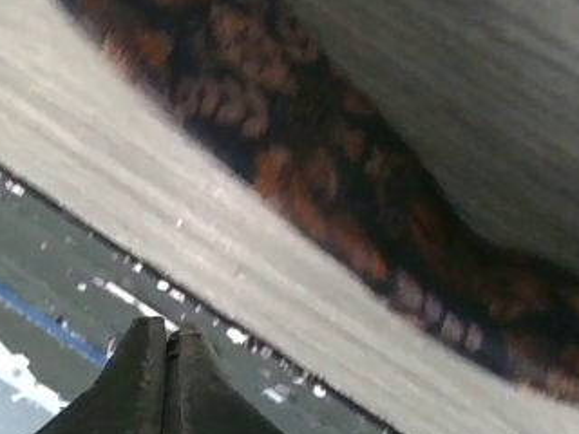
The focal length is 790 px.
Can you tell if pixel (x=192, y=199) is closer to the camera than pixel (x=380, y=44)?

No.

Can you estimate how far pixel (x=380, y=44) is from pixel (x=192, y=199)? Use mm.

73 millimeters.

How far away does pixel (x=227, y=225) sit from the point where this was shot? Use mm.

210 millimeters.

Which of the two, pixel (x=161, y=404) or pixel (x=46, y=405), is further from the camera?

Pixel (x=46, y=405).

